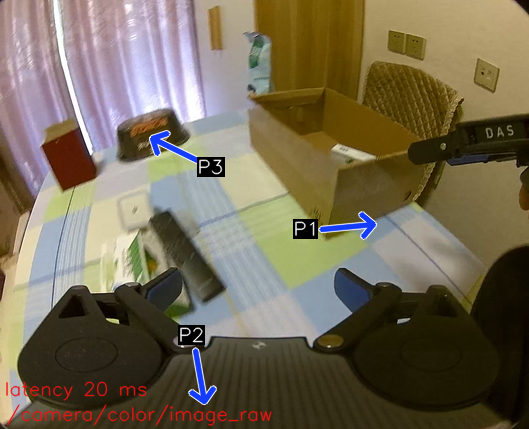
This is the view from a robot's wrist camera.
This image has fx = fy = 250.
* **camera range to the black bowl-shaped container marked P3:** 22.2 inches
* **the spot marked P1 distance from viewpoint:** 15.0 inches
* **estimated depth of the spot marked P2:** 1.6 inches
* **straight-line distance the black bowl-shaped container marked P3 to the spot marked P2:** 24.6 inches
